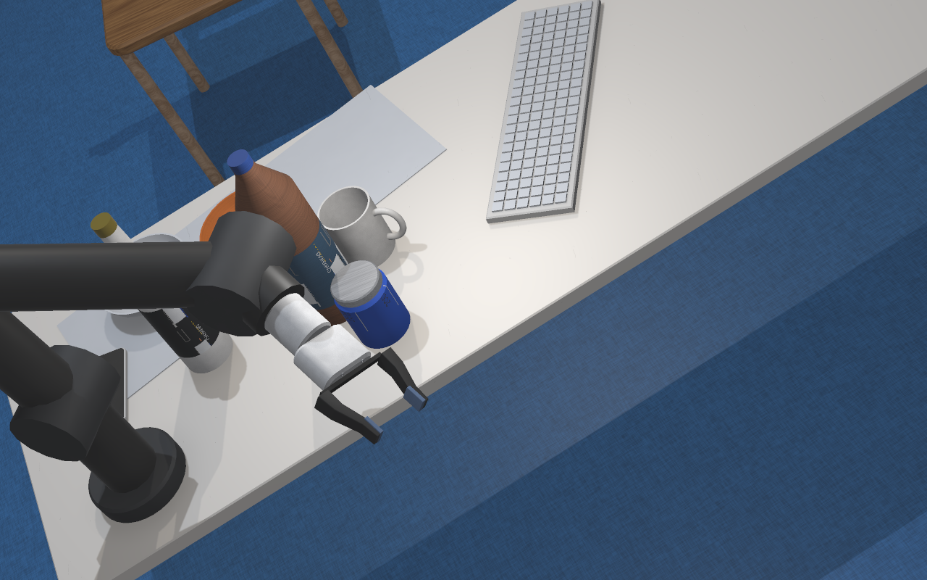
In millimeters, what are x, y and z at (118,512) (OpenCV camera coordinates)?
(-464, 299, 1968)

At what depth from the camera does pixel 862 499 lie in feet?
7.553

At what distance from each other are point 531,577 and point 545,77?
0.827 m

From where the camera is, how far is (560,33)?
89.38 inches

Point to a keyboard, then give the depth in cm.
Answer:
(545, 113), 217.1 cm

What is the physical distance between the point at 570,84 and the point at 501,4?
125.5 centimetres

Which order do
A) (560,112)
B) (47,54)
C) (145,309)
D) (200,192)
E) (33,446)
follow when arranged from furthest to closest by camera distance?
(47,54), (200,192), (560,112), (145,309), (33,446)

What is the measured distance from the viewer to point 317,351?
1702 mm

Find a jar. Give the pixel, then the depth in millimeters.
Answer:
[370,304], 1951 millimeters

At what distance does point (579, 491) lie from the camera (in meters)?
2.500

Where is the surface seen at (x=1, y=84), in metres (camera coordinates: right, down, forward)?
(-1.254, -0.557, 3.967)

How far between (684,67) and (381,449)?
96.5 centimetres

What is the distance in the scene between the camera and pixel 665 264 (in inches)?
107.89

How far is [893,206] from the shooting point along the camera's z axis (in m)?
2.633

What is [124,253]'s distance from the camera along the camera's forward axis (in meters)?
1.721

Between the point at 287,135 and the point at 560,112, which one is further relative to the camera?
the point at 287,135

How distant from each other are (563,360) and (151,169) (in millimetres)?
1296

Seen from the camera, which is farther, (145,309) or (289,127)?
(289,127)

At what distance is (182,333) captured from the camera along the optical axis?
6.715 feet
